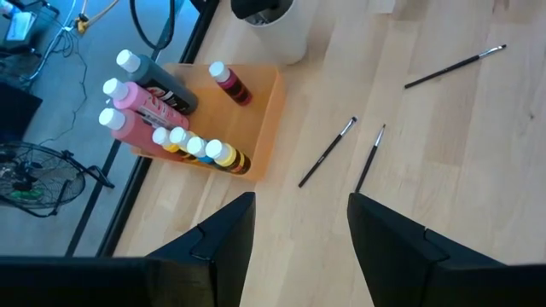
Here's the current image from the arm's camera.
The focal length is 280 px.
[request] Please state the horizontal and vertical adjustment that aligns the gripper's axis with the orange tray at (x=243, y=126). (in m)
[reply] Move the gripper 0.070 m to the left and 0.066 m down.
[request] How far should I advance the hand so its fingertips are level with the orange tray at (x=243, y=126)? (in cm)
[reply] Roughly 39.6 cm ahead of the tips.
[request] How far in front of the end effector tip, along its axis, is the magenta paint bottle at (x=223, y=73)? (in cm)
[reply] Around 35.4 cm forward.
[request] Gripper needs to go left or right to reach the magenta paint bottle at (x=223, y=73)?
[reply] The answer is left.
